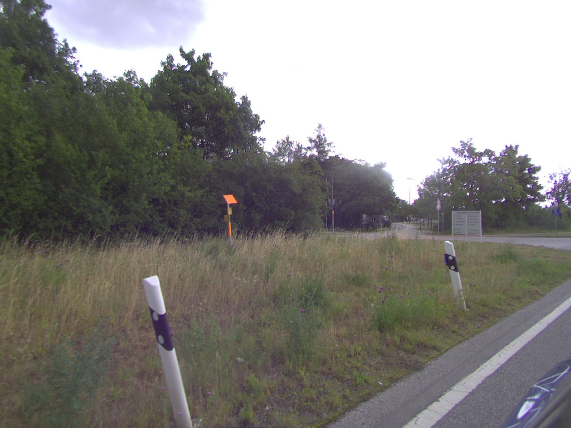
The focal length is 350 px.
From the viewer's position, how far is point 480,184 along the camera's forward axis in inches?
1831

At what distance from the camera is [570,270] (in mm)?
9628

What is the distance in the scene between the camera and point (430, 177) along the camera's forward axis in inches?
1829

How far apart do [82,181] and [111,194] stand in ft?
7.66

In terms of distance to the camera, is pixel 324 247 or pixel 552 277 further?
pixel 324 247

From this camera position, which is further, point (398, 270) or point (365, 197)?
point (365, 197)

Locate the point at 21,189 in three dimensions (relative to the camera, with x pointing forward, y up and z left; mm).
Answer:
(11003, 767, 8626)

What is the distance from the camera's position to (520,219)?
4340cm

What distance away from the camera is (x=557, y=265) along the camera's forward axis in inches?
402

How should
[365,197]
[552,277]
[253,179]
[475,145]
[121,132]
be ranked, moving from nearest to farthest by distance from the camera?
[552,277] < [121,132] < [253,179] < [475,145] < [365,197]

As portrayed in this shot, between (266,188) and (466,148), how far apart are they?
31.4 meters

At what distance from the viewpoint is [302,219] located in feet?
59.7

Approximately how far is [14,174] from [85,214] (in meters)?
2.09

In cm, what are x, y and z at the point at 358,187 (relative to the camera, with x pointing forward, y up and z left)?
(6398, 451, -1285)

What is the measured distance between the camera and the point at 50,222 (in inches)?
404

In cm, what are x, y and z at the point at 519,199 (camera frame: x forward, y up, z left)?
(4506, 164, -2821)

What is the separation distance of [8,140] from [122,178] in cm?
323

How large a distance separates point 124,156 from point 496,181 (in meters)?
39.2

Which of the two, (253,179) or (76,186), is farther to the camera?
(253,179)

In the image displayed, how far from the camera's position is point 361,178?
60490 millimetres

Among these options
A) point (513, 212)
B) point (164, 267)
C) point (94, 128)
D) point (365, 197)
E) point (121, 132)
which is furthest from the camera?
point (365, 197)

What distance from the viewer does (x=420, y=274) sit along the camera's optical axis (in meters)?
8.99

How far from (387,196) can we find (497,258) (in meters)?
48.3
